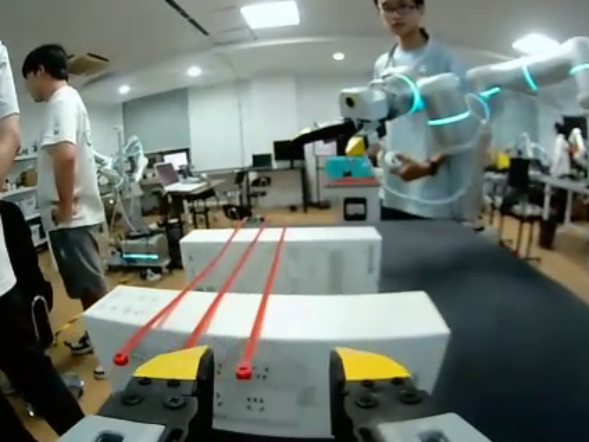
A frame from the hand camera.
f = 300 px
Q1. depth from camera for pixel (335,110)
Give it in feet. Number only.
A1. 15.6

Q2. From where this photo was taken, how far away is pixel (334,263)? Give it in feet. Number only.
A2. 1.3

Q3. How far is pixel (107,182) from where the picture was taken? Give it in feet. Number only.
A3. 9.2

